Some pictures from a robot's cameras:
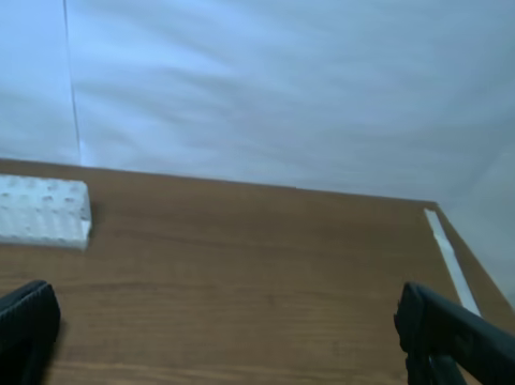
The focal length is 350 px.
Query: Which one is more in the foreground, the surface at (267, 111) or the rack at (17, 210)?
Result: the rack at (17, 210)
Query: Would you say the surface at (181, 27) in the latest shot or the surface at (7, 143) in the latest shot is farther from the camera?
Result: the surface at (7, 143) in the latest shot
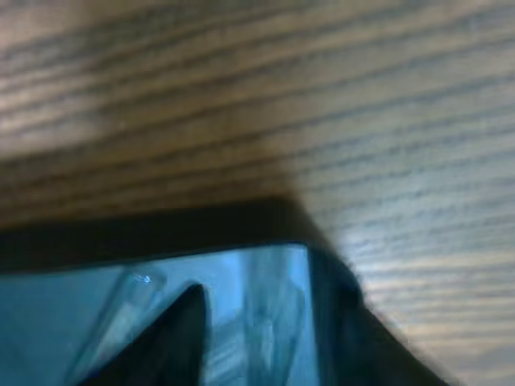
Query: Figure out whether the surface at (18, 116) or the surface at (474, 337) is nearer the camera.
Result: the surface at (18, 116)
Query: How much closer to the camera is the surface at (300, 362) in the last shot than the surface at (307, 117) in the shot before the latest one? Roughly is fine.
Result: 50 centimetres
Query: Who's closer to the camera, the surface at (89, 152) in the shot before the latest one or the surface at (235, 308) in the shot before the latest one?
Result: the surface at (235, 308) in the shot before the latest one
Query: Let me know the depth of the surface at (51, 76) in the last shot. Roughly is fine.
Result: 11 centimetres
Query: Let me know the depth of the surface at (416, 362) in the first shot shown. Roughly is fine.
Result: 9 centimetres
